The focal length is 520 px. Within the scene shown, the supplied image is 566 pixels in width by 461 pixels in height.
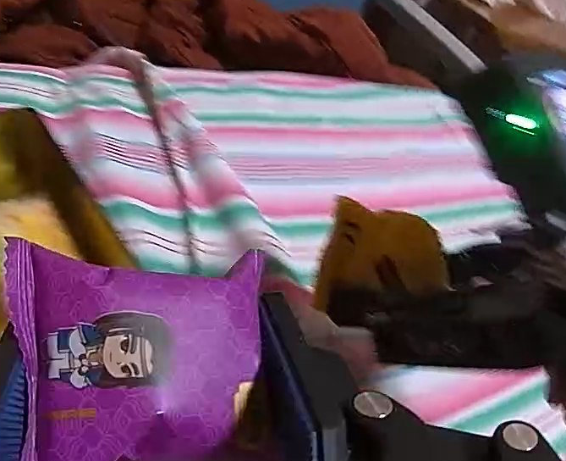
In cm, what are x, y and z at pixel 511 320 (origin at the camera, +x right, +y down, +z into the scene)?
(7.8, 3.1, 16.2)

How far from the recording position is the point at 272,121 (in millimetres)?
472

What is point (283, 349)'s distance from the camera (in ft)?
0.33

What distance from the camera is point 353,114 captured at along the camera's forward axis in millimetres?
527

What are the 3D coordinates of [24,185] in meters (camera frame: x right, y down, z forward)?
(-0.172, -0.028, 0.318)

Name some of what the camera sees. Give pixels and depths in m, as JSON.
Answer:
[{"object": "purple snack packet", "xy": [134, 357], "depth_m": 0.093}, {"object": "open gold box", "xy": [29, 141], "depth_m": 0.308}]

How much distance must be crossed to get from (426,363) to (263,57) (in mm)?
551

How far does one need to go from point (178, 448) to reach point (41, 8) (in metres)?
0.68

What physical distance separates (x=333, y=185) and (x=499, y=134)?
269mm

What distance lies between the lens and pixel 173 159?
378mm

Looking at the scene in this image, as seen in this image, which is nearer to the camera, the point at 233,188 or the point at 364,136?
the point at 233,188

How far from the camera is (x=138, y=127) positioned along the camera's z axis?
1.320 ft

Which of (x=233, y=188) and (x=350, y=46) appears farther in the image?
(x=350, y=46)

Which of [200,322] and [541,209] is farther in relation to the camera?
[541,209]

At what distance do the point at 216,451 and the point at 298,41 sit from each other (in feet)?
1.91

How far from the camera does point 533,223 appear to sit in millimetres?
165

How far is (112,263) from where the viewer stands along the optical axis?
0.26 meters

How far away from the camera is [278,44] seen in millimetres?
631
